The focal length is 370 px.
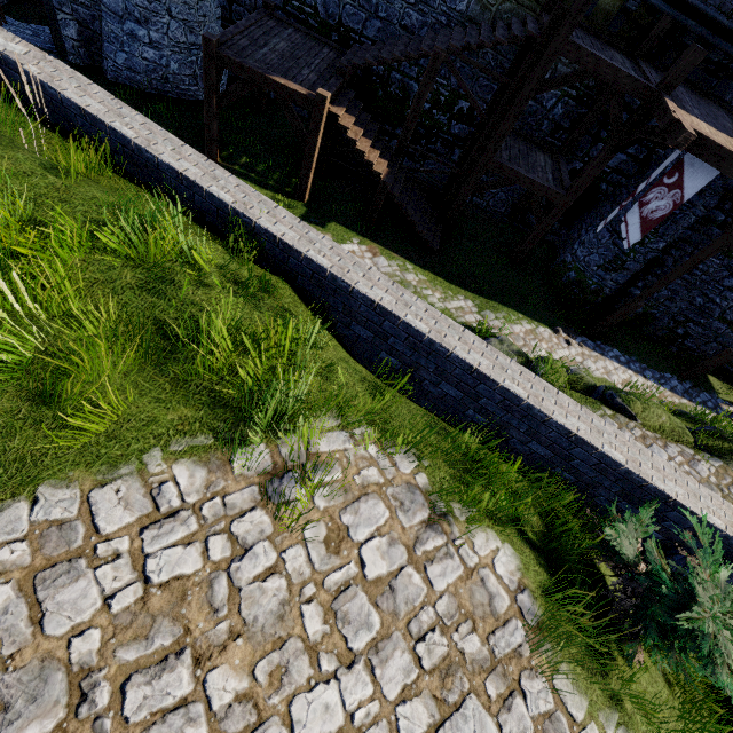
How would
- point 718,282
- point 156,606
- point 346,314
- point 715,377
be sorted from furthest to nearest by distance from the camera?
point 715,377 → point 718,282 → point 346,314 → point 156,606

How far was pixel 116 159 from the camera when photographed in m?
5.05

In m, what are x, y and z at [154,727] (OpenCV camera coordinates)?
(-1.25, 2.13, 2.16)

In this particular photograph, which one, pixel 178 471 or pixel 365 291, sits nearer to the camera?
pixel 178 471

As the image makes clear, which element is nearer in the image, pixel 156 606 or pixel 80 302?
pixel 156 606

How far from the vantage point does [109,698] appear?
2166mm

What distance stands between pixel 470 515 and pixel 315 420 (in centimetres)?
173

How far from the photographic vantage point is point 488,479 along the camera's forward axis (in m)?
4.08

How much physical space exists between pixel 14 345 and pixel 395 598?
11.8 ft

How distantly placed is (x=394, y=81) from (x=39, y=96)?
1213 centimetres

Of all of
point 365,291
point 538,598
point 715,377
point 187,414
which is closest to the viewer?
point 187,414

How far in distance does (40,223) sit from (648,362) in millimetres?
17270

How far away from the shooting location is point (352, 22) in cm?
1232

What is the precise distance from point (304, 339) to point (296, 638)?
8.43 ft

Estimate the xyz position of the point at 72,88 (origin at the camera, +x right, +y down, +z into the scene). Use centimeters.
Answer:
(-382, -361, 477)

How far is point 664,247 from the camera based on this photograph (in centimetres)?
1252

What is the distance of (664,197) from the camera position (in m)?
9.93

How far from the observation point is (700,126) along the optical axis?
8844mm

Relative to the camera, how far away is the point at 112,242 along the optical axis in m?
3.78

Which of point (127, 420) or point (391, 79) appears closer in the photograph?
point (127, 420)

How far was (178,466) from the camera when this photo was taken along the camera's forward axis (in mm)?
2910

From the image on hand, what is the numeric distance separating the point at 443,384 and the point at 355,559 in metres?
2.77

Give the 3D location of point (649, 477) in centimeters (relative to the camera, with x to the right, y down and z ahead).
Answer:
(360, 140, 466)
